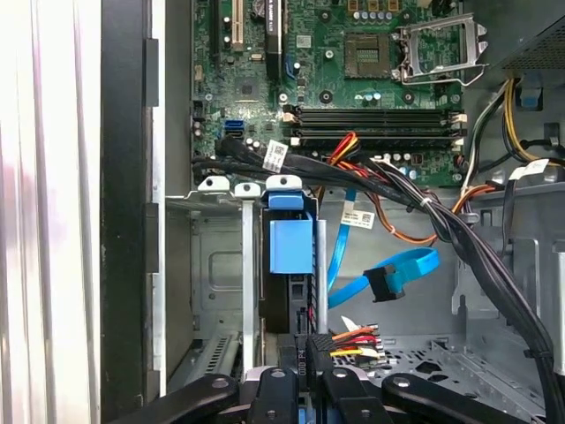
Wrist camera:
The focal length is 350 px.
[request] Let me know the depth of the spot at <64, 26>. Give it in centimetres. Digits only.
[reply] 32.8
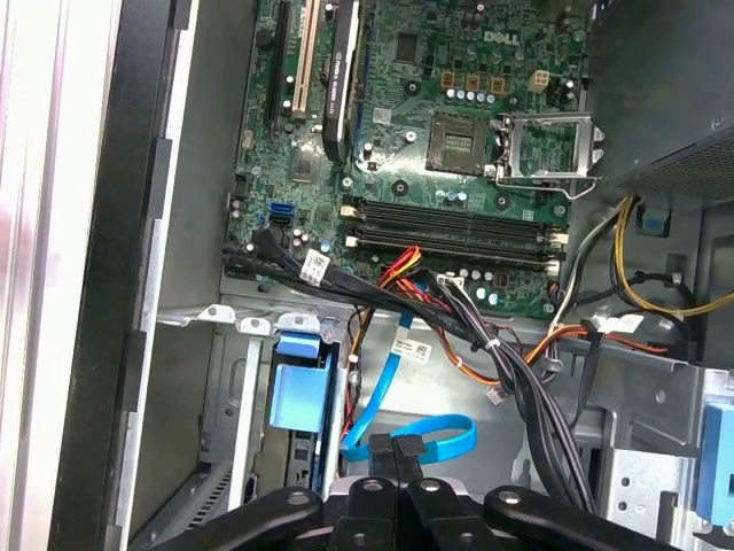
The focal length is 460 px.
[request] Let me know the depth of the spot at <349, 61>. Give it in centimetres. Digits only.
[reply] 26.4
